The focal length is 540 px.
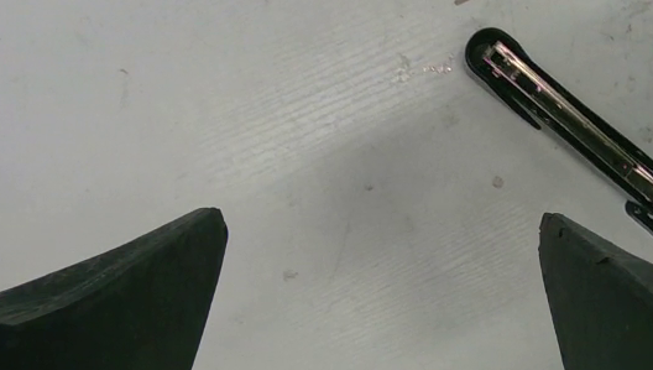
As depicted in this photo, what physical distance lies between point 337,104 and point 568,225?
20.9 cm

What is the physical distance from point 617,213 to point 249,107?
23.2 cm

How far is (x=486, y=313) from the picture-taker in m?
0.323

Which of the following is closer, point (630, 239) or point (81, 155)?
point (630, 239)

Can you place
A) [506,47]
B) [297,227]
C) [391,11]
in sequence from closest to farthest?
[506,47] < [391,11] < [297,227]

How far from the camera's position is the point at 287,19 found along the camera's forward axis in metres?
0.314

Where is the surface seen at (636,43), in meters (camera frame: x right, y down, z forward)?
(0.185, -0.084, 0.294)

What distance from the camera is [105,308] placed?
3.79 inches

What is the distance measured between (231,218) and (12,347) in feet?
0.844

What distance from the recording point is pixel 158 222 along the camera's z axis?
1.105 feet

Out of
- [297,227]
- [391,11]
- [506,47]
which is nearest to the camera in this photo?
[506,47]

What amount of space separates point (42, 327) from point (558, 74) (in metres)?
0.295

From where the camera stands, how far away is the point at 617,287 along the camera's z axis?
0.090m

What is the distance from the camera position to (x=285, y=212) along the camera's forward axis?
12.93 inches

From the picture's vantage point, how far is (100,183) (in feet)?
1.107

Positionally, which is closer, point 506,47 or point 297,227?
point 506,47

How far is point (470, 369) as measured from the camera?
32.9 centimetres

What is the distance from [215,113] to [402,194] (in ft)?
0.395

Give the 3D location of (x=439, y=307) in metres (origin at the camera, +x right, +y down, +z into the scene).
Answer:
(0.070, 0.075, 0.326)

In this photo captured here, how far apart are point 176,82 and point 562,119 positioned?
0.222 meters

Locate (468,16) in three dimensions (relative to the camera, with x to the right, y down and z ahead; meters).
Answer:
(0.083, -0.099, 0.303)

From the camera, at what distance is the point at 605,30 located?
0.295 m

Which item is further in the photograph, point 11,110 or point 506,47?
point 11,110
